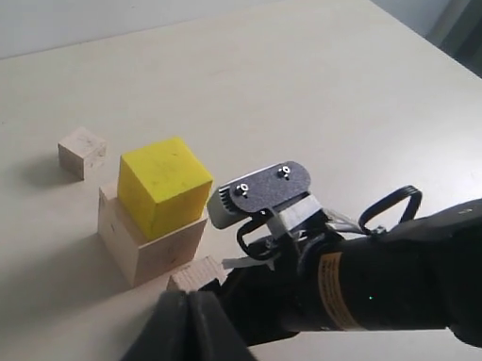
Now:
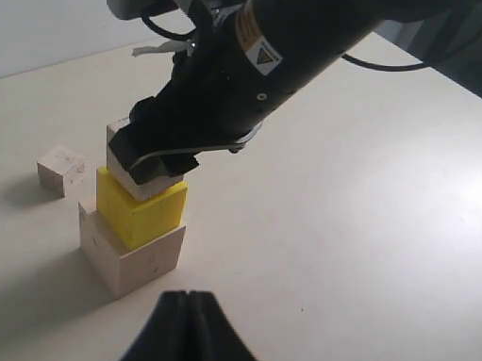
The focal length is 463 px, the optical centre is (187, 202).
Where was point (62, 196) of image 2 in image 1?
[81, 179]
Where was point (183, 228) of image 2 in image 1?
[204, 221]
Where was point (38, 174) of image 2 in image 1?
[58, 156]
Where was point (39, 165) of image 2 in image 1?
[60, 146]
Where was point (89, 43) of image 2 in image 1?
[115, 24]
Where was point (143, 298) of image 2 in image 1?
[159, 288]
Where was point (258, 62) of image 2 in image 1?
moved
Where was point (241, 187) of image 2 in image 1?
hidden
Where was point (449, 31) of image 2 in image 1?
[481, 31]
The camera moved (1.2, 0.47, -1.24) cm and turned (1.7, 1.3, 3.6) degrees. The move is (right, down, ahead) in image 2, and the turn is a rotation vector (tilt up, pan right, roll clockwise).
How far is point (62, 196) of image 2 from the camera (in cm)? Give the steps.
In image 1: (81, 179)
Lens distortion: small
Without the rotation = (81, 179) rotated by (-1.7, -1.3, -3.6) degrees = (69, 200)
Shift in x = 69 - 62 = 7 px, too small to triangulate
Depth by eye ≈ 56.8 cm
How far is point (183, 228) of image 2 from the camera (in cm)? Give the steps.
In image 1: (204, 221)
Lens distortion: small
Without the rotation = (204, 221) rotated by (-1.7, -1.3, -3.6) degrees = (195, 234)
Shift in x = 195 - 183 = 12 px
Pixels from centre = 195 - 187 = 8 px
Depth = (focal length · move right - pixels from centre · move ahead) / shift = (463 · 1.2 - 8 · (-1.24)) / 12 = (555.6 - (-9.92)) / 12 = 565.52 / 12 = 47.1 cm
